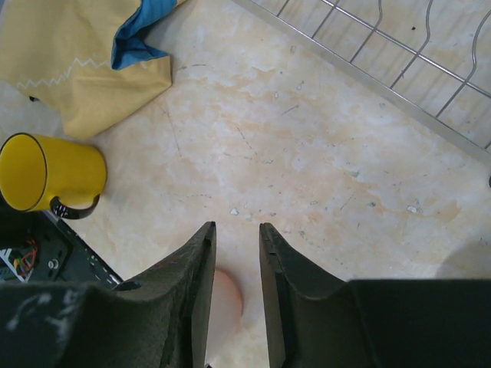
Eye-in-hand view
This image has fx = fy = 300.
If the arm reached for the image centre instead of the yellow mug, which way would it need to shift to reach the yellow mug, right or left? Left.
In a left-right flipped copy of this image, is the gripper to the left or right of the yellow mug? Left.
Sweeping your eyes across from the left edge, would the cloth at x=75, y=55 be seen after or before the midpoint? Before.
